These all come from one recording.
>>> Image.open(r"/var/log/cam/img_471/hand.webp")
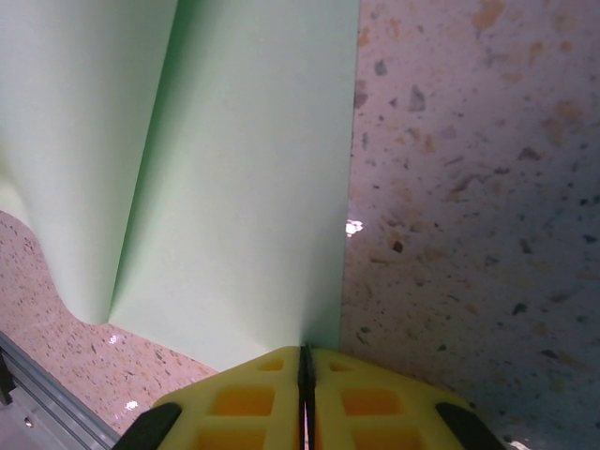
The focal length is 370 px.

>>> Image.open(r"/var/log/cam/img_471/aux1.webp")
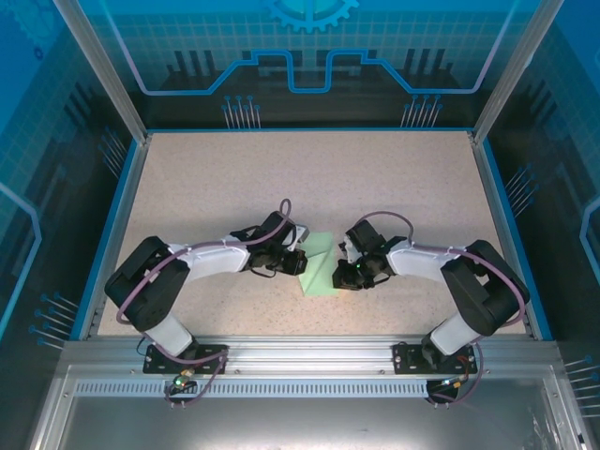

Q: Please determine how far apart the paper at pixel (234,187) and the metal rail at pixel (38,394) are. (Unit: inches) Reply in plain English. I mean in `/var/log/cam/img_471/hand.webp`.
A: Measured point to point, the paper at pixel (234,187) and the metal rail at pixel (38,394) are 11.6 inches apart.
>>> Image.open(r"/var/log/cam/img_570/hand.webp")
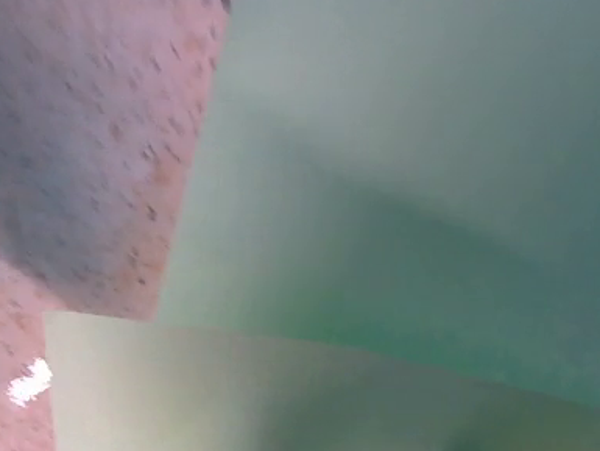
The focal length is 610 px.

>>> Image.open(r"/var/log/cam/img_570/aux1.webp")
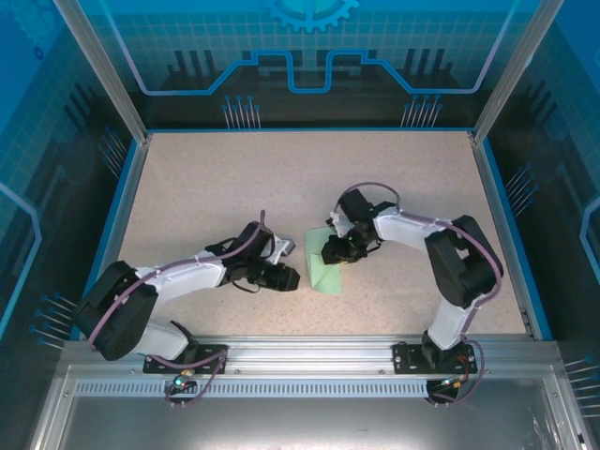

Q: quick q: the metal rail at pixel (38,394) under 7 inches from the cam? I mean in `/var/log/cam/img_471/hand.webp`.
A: No
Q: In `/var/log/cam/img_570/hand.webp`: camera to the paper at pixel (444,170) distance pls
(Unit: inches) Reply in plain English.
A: Looking through the camera, the paper at pixel (444,170) is about 4.7 inches away.
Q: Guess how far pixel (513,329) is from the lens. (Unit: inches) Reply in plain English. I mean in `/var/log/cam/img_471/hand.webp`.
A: The picture puts pixel (513,329) at a depth of 2.4 inches.
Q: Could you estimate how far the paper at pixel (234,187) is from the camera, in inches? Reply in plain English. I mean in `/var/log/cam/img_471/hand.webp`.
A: From the look of it, the paper at pixel (234,187) is 3.3 inches from the camera.
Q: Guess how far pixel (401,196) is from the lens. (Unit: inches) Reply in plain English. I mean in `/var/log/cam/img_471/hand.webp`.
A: Seen from the camera, pixel (401,196) lies at a depth of 2.5 inches.
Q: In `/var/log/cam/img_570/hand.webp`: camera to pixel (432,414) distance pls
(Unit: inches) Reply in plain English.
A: Seen from the camera, pixel (432,414) lies at a depth of 3.8 inches.
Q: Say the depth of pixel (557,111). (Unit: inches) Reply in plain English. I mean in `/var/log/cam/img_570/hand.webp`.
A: Seen from the camera, pixel (557,111) lies at a depth of 4.3 inches.
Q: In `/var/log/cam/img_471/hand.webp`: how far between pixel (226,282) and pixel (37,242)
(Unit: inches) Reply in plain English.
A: The actual distance between pixel (226,282) and pixel (37,242) is close to 4.7 inches.
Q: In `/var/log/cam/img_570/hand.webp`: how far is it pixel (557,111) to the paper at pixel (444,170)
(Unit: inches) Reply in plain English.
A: The vector from pixel (557,111) to the paper at pixel (444,170) has a length of 0.9 inches.
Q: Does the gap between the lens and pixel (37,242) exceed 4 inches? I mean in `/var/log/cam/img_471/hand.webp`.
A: Yes
